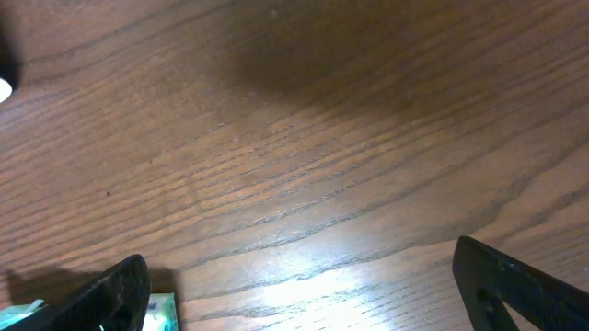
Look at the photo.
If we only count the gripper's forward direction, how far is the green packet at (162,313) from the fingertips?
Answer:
Close to 54 mm.
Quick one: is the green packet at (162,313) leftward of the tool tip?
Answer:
yes
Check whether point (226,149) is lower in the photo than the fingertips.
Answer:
No.
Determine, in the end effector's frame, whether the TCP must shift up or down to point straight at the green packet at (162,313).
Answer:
Move down.
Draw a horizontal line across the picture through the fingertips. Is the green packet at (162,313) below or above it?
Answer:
In the picture, the green packet at (162,313) is below the fingertips.
